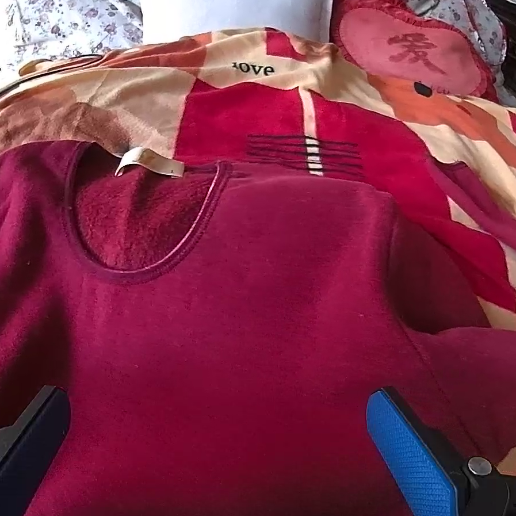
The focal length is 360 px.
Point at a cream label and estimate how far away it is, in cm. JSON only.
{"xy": [148, 163], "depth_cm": 22.1}
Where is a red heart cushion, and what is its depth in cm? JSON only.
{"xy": [411, 53], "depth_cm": 52.0}
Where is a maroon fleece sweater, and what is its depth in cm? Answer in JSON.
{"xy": [240, 341], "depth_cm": 16.9}
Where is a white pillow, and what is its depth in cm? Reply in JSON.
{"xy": [233, 1], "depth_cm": 50.7}
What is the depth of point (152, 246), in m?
0.195
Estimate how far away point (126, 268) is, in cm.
19.6
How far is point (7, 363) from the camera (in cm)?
16.5
